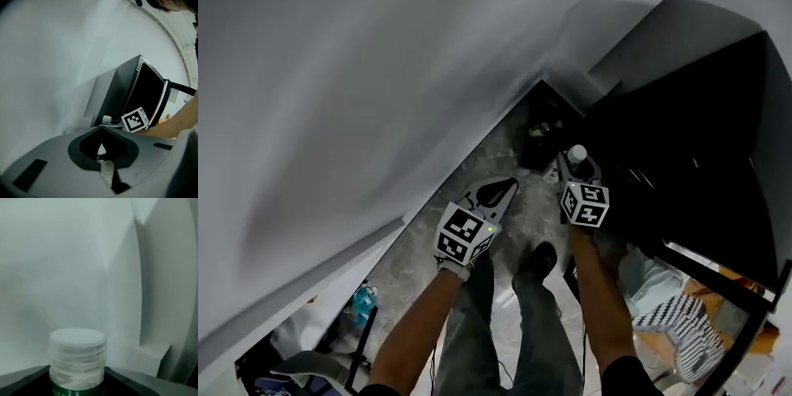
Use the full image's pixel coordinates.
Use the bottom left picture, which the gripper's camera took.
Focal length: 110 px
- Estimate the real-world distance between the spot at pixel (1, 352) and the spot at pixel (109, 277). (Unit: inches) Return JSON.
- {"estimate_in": 18.4}
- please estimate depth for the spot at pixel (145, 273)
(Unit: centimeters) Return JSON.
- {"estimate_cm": 39.7}
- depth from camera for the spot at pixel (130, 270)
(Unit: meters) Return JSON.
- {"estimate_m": 0.392}
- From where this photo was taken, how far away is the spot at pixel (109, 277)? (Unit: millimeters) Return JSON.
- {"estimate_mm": 463}
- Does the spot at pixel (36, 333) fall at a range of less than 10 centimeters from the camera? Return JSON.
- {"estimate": false}
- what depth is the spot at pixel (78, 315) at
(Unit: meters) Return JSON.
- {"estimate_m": 0.393}
